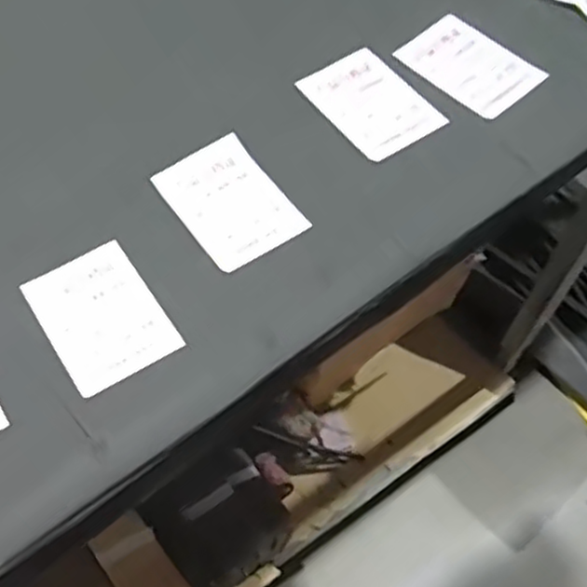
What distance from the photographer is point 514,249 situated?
1.291 meters

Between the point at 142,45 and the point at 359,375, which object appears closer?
the point at 142,45

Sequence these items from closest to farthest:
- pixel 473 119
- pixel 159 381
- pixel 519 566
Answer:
1. pixel 159 381
2. pixel 473 119
3. pixel 519 566

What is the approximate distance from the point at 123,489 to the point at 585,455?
1143 millimetres

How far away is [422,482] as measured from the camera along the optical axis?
134.5 centimetres

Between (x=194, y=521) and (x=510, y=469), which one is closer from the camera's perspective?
(x=194, y=521)

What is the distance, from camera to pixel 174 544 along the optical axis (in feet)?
3.050

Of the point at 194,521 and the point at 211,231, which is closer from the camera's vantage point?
the point at 211,231

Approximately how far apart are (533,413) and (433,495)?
0.254m

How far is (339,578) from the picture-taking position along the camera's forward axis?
1247 millimetres

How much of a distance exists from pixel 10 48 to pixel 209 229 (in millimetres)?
597

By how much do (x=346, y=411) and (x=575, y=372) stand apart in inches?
16.63

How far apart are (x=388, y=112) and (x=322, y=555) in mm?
904

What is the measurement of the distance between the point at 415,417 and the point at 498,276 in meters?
0.286

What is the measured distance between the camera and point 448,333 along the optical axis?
4.374 ft

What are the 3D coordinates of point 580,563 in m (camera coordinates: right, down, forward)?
(0.493, 0.465, 1.234)

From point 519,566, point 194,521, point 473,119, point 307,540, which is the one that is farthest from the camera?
point 519,566

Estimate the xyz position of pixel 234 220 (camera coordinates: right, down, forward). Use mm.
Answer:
(-44, -53, 544)

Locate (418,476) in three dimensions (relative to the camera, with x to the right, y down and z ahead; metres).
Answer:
(0.235, 0.345, 1.350)

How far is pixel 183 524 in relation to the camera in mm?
948

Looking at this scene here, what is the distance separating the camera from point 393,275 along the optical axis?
52.1 centimetres

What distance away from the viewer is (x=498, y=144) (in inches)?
23.38

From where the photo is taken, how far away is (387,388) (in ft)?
4.235
